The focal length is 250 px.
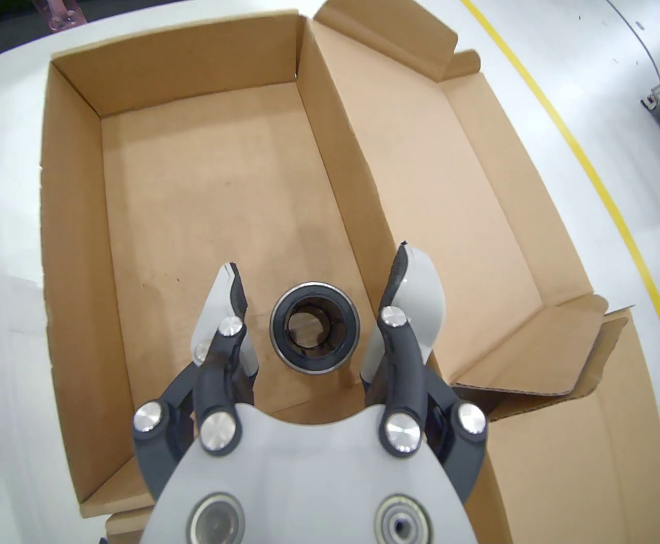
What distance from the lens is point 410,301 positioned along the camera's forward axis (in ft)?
0.316

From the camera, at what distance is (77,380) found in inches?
5.41

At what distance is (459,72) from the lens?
0.985 feet

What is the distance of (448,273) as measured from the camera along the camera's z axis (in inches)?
6.78

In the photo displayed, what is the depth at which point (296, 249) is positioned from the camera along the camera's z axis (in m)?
0.219

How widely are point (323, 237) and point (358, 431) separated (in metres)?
0.177

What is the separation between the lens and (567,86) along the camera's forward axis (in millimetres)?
1304

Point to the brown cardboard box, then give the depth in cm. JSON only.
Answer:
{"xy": [205, 196], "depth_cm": 22.1}

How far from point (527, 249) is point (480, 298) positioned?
145 mm

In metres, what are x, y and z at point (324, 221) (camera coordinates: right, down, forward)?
(0.002, -0.039, 0.227)

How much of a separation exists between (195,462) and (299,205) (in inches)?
7.90

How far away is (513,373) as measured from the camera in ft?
0.460

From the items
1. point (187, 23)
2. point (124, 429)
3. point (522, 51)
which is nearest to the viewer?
point (124, 429)

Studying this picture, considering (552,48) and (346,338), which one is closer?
(346,338)

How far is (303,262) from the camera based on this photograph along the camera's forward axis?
0.217 meters

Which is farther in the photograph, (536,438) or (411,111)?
(411,111)

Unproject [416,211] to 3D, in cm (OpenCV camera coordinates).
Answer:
(6.9, -3.8, 17.8)

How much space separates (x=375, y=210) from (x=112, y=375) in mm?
218
